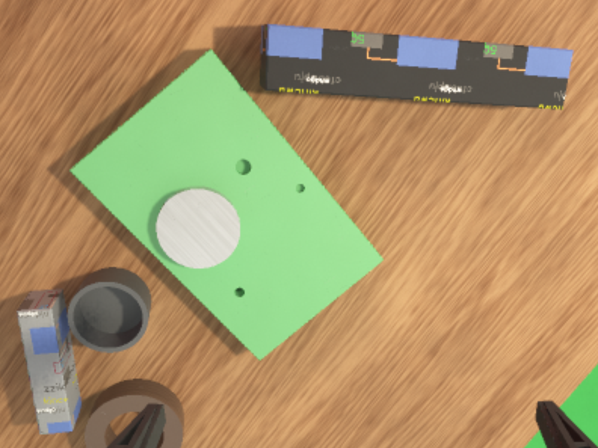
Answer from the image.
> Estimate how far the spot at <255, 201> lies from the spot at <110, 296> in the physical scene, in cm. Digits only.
9.5
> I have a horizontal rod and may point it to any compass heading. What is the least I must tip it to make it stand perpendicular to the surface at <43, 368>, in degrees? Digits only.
90
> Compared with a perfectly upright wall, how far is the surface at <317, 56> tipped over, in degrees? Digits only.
90
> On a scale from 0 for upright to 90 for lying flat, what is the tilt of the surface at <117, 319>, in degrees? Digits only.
90
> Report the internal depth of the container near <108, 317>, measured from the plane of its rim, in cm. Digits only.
1.8
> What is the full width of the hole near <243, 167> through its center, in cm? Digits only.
0.8
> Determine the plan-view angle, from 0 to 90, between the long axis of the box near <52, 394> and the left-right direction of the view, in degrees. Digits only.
88
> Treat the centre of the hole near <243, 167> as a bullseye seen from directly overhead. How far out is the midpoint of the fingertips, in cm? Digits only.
3.5
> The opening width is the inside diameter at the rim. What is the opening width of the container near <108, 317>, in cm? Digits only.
3.4
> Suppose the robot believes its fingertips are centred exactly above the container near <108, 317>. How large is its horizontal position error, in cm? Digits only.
10.1
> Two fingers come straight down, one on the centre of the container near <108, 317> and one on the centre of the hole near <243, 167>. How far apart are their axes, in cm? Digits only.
10.4
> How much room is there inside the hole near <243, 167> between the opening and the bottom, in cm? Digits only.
0.5
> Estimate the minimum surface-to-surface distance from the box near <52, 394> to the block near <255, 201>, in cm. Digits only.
5.3
